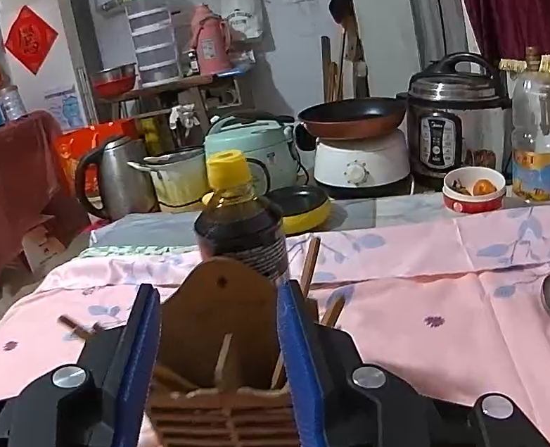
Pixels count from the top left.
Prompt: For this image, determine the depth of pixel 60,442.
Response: 6.1cm.

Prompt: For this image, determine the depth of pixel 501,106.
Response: 83.1cm.

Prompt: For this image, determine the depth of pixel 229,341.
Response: 33.8cm.

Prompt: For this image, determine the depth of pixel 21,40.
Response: 214.2cm.

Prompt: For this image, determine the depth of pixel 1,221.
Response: 166.7cm.

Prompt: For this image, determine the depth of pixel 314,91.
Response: 245.6cm.

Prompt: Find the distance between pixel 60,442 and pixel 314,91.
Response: About 254.3cm apart.

